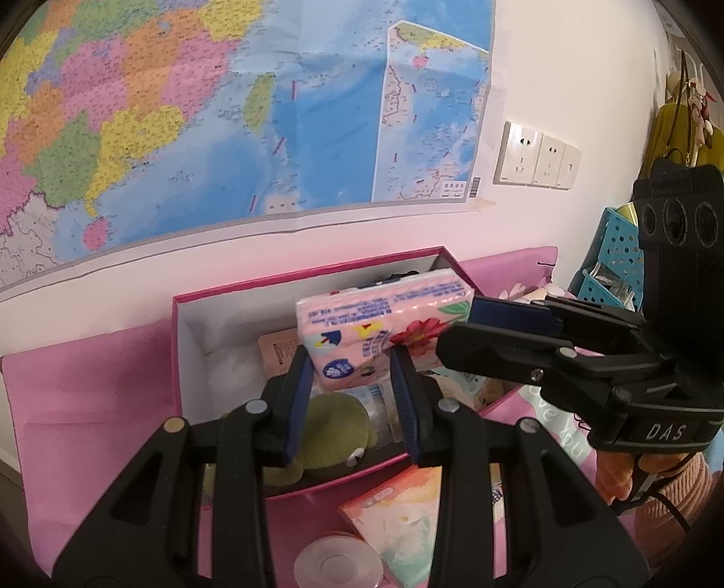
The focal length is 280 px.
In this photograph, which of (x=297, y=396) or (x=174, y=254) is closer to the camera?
(x=297, y=396)

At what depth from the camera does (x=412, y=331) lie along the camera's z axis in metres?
0.112

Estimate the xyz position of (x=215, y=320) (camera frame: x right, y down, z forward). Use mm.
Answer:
(-129, 35, 241)

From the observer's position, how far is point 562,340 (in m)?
0.078

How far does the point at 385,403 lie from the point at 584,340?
6.37 inches

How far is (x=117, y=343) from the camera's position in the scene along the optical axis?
0.222m

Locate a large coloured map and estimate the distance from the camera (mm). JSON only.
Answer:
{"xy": [226, 104], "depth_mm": 160}

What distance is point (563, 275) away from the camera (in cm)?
60.4

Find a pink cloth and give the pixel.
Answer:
(86, 389)

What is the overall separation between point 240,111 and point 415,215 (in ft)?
0.690

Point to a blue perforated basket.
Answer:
(613, 260)

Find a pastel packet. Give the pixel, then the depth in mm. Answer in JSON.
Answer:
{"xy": [403, 520], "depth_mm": 134}

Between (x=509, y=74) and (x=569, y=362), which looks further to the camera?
(x=509, y=74)

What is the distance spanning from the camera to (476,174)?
292mm

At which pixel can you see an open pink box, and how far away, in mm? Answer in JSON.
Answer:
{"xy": [312, 278], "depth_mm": 254}

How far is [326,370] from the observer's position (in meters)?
0.112

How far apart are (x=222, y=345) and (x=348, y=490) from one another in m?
0.192

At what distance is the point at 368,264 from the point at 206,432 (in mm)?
221

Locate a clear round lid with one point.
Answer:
(337, 561)

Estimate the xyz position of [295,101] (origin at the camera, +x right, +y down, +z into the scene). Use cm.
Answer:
(-4.3, -14.1, 17.9)

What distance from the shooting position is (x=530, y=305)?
11.6cm

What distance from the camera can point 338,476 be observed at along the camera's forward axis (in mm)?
150

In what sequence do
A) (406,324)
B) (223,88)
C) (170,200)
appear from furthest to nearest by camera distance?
(170,200), (223,88), (406,324)
